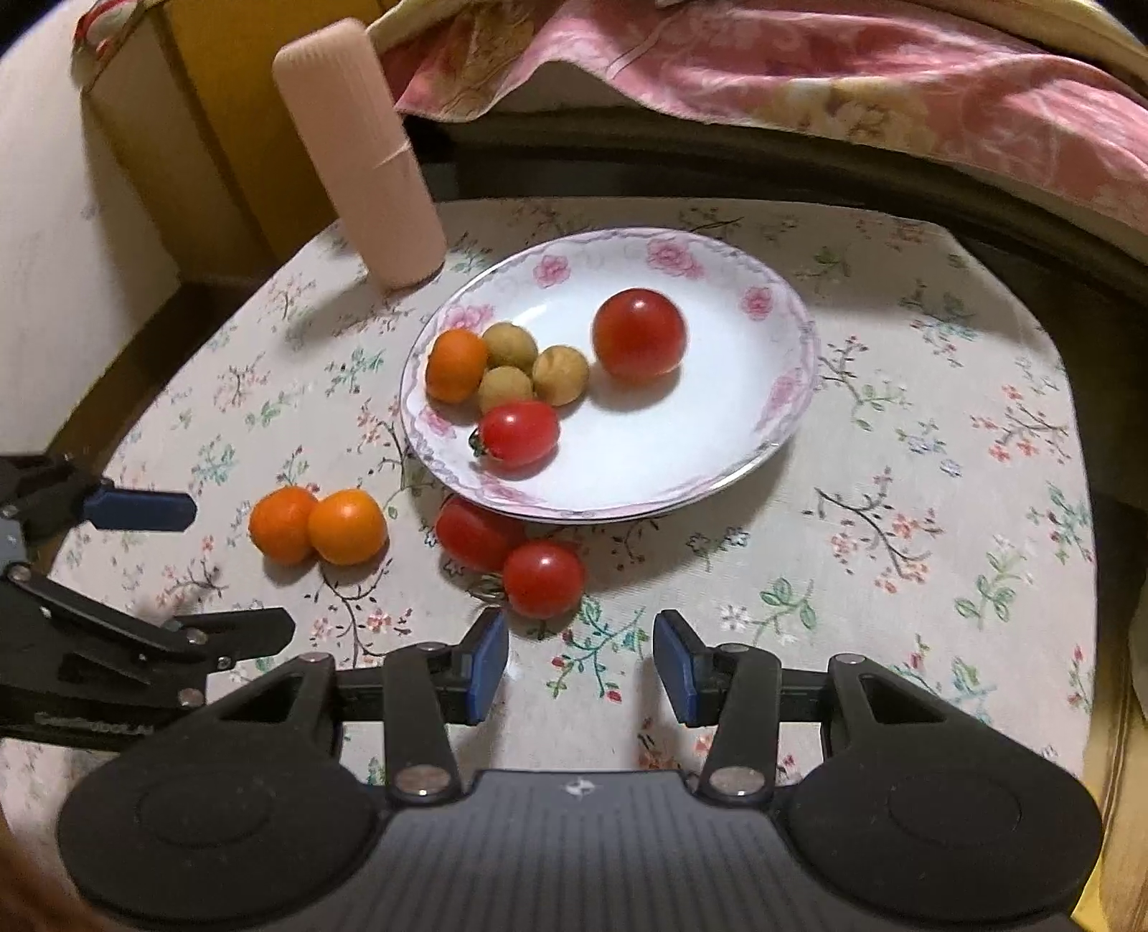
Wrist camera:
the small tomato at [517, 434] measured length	3.6cm
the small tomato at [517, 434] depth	20.5cm
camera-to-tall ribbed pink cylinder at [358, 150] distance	23.9cm
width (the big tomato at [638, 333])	4.1cm
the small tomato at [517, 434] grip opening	2.6cm
